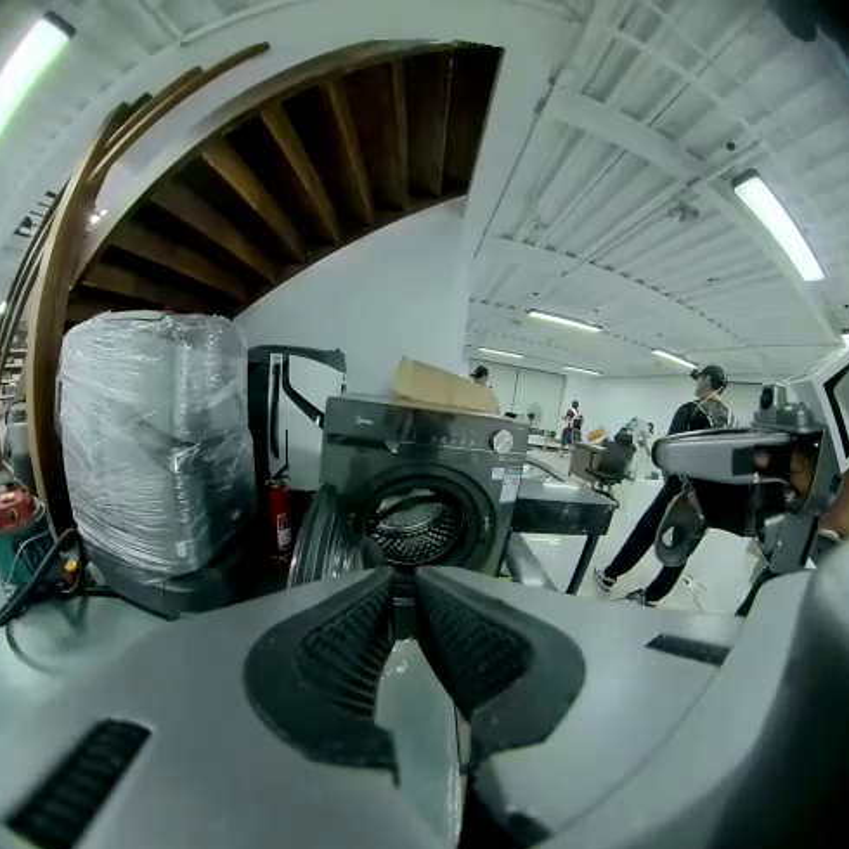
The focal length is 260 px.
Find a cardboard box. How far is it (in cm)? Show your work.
Pixel: (446, 385)
Edges: (395, 377), (500, 412)
Size in pixels = √((500 - 395)² + (412 - 377)²) = 111 px
True size ≈ 57.8 cm
Distance from the camera = focal length · true size / size in pixels = 260 · 57.8 / 111 = 135.4 cm
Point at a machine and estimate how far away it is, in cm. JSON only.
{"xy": [421, 466], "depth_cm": 69.0}
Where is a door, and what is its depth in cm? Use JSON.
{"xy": [314, 539], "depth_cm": 32.2}
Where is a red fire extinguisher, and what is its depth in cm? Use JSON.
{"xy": [278, 510], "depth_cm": 104.4}
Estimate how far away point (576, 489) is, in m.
1.07
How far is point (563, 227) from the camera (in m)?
1.75
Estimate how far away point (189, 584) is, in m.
0.66
